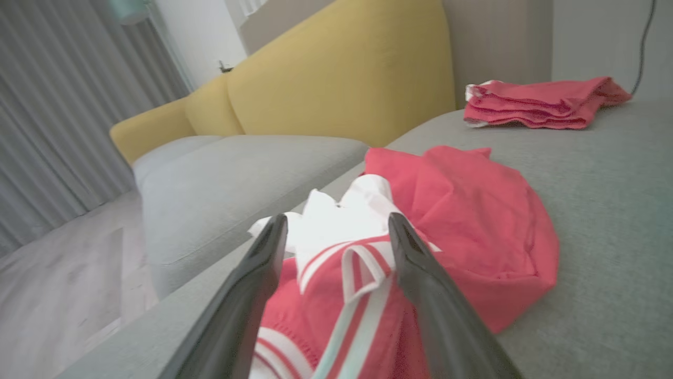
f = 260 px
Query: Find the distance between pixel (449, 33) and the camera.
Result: 0.719 m
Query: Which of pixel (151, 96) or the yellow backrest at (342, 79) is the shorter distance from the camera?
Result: the yellow backrest at (342, 79)
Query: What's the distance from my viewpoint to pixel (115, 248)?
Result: 1.478 m
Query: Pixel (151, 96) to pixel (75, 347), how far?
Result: 2.886 m
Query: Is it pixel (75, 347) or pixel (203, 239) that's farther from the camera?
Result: pixel (75, 347)
